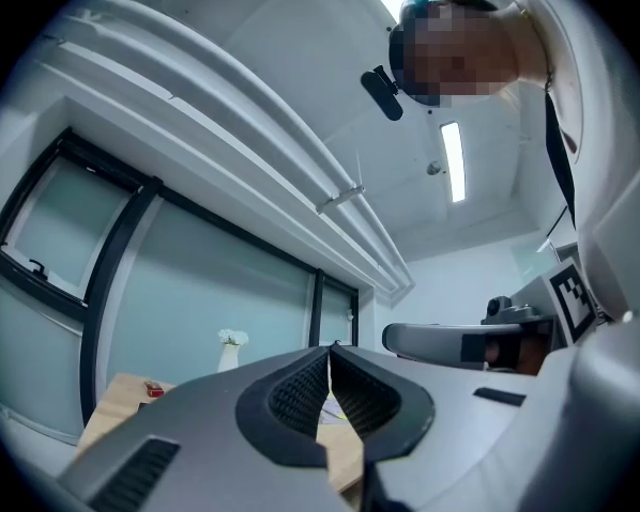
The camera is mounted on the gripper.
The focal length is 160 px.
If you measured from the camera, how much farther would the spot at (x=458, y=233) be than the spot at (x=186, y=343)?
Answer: 174 cm
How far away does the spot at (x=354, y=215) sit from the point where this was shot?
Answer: 140 cm
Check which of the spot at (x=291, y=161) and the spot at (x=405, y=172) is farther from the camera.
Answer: The spot at (x=405, y=172)
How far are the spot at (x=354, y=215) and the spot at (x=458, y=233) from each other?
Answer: 253 cm
